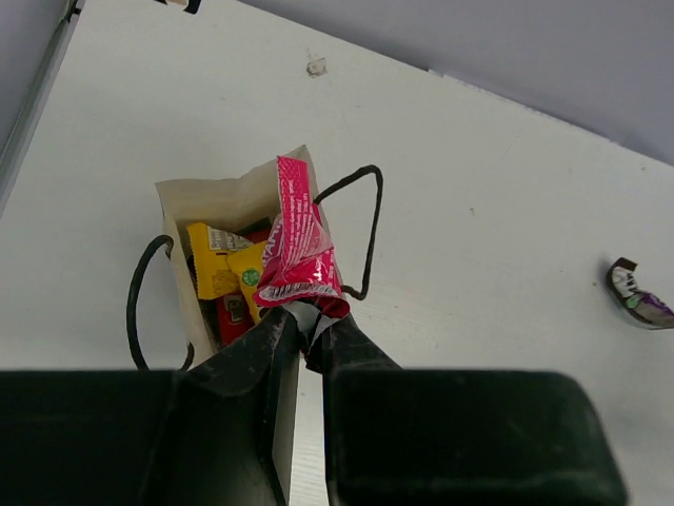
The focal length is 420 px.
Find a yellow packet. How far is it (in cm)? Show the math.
Position in the image: (212, 245)
Opposite edges: (218, 230), (228, 293)
Span in pixels = sqrt((228 - 218)**2 + (293 - 230)**2) = 64 px
True span ~ 5.3 cm
Depth = focal length * true span / span in pixels = 420 * 5.3 / 64 = 34.8 cm
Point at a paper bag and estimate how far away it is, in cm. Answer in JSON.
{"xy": [228, 205], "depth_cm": 32.5}
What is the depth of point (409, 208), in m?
0.51
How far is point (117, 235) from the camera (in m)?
0.43
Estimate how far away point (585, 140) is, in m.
0.59
